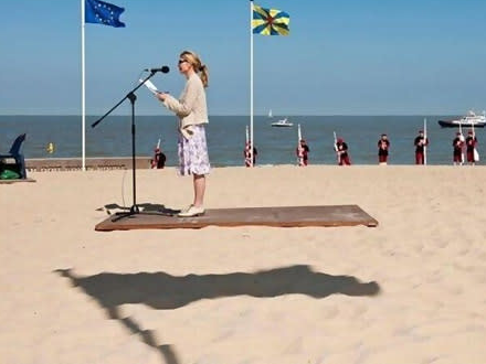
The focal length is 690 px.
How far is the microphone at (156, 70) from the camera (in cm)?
780.9
